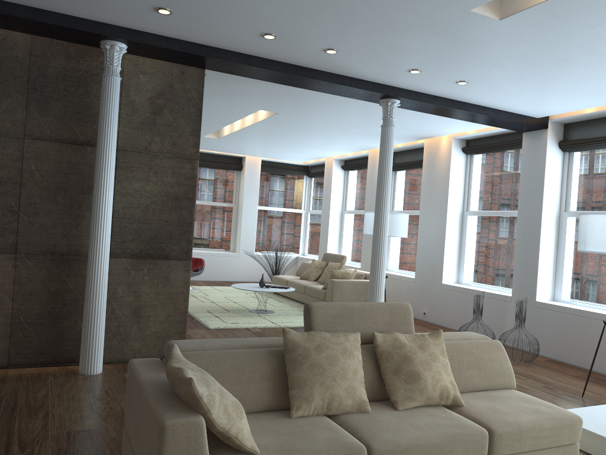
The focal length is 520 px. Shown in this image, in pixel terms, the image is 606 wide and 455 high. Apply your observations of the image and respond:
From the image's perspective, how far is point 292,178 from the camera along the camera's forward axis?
13.5m

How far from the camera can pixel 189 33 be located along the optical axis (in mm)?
4511

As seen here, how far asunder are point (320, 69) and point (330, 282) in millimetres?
4172

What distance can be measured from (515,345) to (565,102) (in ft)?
10.4

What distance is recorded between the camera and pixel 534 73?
16.2 ft

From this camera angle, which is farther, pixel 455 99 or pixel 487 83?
pixel 455 99

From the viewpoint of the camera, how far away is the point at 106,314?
192 inches

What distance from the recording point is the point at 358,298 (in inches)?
345

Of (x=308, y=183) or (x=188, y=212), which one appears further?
(x=308, y=183)

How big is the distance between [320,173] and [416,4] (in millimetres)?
9250

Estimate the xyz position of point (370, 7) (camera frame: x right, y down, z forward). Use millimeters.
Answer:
(478, -1563, 3732)

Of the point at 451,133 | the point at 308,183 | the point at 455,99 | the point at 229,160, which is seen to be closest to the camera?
the point at 455,99

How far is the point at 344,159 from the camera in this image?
38.9 ft

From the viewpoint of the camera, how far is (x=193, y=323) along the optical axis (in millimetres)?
7105

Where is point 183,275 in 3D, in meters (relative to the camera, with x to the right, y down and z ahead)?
(-1.18, 0.47, 5.19)

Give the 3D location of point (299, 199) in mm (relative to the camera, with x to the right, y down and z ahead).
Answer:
(-100, -729, 13605)

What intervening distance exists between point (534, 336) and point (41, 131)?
5686 millimetres

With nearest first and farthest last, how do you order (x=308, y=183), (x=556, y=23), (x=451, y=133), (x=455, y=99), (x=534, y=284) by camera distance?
(x=556, y=23) → (x=455, y=99) → (x=534, y=284) → (x=451, y=133) → (x=308, y=183)

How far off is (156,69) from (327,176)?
7.32 metres

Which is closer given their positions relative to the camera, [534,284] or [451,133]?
[534,284]

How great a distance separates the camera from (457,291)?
26.3ft

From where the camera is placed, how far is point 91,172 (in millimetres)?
4792

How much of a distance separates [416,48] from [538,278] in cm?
375
